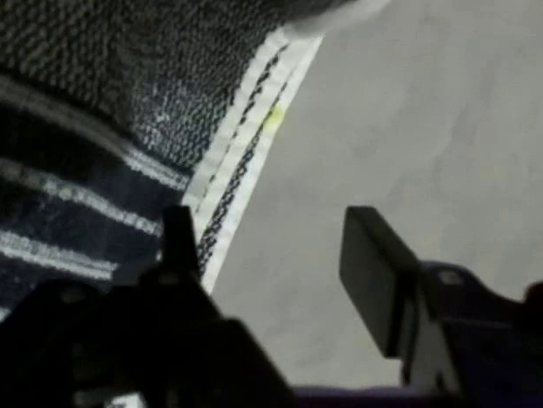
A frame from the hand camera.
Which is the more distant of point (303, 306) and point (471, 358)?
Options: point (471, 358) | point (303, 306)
point (303, 306)

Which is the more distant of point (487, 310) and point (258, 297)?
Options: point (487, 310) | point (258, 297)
point (258, 297)

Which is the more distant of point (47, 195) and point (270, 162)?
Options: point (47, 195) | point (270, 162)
point (270, 162)

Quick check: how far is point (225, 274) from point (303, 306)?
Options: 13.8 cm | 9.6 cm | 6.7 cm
6.7 cm

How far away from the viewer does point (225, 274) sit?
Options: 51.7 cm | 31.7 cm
31.7 cm

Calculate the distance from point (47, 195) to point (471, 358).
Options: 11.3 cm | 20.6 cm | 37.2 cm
11.3 cm

